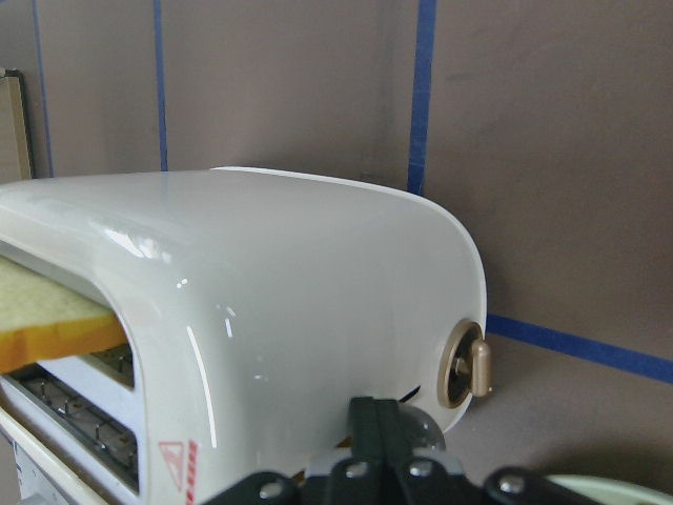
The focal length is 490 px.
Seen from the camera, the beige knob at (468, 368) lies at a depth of 206 millimetres.
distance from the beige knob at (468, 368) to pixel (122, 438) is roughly 138 millimetres
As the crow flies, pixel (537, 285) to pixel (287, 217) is 130 millimetres.
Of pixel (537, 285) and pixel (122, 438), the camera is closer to pixel (122, 438).
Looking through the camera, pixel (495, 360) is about 250 millimetres away.
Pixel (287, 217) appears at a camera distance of 168 millimetres.
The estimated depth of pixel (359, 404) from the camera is 151 millimetres.
